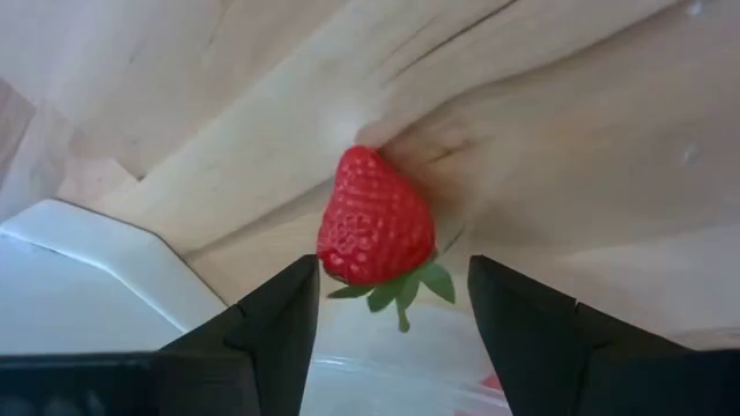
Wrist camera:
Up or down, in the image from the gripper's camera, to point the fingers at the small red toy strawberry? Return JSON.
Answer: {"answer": "up"}
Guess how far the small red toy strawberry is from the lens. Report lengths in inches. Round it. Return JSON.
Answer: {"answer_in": 4}
